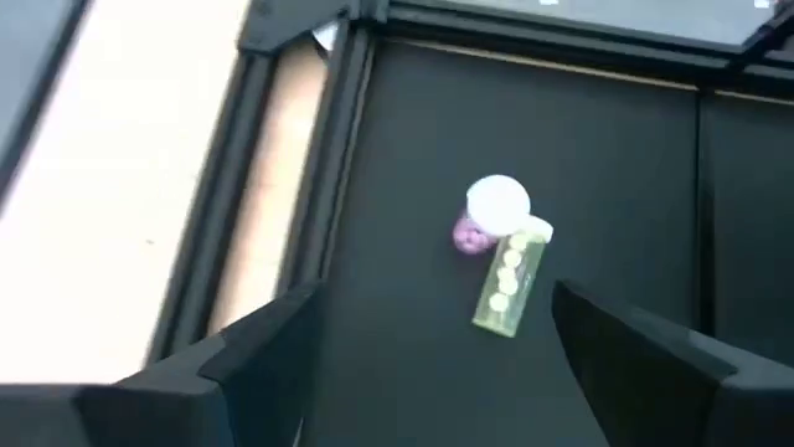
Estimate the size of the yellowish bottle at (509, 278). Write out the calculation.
True size ≈ 6.4 cm
Endpoints: (491, 329), (533, 217)
Size in pixels = √((533 − 491)² + (329 − 217)²) = 120 px
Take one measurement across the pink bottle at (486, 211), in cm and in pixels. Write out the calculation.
True size ≈ 2.5 cm
Endpoints: (470, 187), (503, 237)
Size in pixels = √((503 − 470)² + (237 − 187)²) = 60 px
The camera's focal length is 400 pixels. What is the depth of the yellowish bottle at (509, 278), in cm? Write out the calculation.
Depth = focal length × true size ÷ size in pixels = 400 × 6.4 ÷ 120 = 21.3 cm
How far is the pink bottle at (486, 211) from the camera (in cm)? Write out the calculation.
Depth = focal length × true size ÷ size in pixels = 400 × 2.5 ÷ 60 = 16.7 cm
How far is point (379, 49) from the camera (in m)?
0.257
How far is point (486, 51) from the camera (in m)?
0.261
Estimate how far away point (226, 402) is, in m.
0.059
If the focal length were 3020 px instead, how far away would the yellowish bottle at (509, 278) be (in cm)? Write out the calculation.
Depth = focal length × true size ÷ size in pixels = 3020 × 6.4 ÷ 120 = 161.1 cm
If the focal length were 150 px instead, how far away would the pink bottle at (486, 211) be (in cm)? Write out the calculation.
Depth = focal length × true size ÷ size in pixels = 150 × 2.5 ÷ 60 = 6.2 cm
